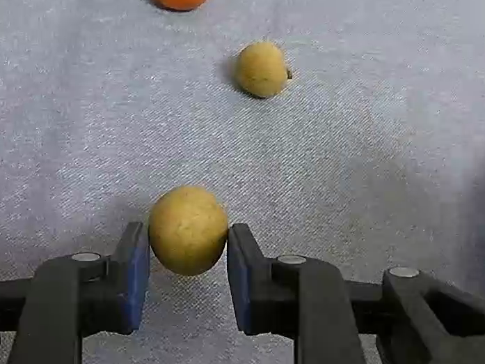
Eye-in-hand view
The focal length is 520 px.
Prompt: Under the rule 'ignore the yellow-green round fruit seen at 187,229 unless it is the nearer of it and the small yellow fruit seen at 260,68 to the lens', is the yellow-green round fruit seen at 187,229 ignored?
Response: no

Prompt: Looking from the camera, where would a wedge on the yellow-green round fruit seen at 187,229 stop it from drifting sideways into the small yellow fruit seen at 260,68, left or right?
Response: right

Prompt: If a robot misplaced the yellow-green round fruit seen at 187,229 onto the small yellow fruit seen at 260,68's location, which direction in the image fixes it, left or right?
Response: left

